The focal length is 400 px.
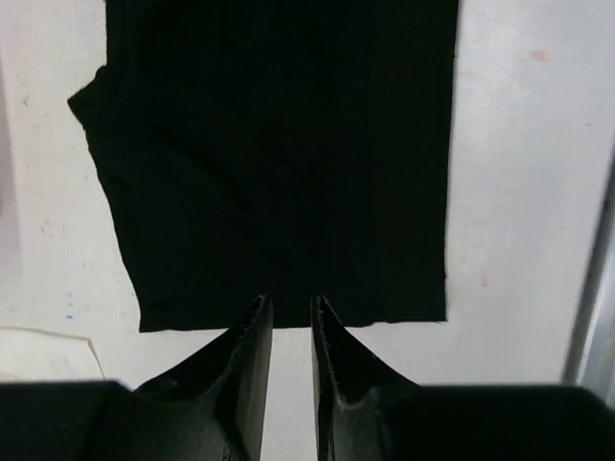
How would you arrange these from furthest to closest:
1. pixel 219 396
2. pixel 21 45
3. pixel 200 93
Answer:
pixel 21 45 → pixel 200 93 → pixel 219 396

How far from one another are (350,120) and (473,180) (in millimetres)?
82

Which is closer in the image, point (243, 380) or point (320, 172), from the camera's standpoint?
point (243, 380)

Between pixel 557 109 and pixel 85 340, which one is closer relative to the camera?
pixel 557 109

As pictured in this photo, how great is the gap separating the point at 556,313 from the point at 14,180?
385mm

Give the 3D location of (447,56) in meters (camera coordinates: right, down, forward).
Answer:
(0.079, -0.099, 0.224)

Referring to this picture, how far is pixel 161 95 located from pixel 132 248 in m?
0.109

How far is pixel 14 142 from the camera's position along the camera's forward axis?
0.955 ft

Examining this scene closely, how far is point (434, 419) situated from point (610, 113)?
0.835 feet

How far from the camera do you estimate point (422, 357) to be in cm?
26.3

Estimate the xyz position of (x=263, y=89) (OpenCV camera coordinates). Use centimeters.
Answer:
(-2.6, -8.6, 24.3)

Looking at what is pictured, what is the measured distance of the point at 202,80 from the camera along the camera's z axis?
249 millimetres

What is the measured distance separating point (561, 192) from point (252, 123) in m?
0.188

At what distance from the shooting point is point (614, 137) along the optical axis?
21.7 centimetres

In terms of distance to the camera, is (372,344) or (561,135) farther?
(372,344)

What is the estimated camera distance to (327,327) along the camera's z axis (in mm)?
107

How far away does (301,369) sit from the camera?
28.2cm

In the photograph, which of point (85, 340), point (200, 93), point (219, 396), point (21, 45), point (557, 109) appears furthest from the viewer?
point (85, 340)

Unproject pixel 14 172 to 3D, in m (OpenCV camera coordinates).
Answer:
(-0.216, -0.043, 0.296)

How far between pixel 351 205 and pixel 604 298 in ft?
0.528

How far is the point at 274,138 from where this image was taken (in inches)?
9.80

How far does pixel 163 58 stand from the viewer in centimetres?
25.2

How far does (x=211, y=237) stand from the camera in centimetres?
27.4
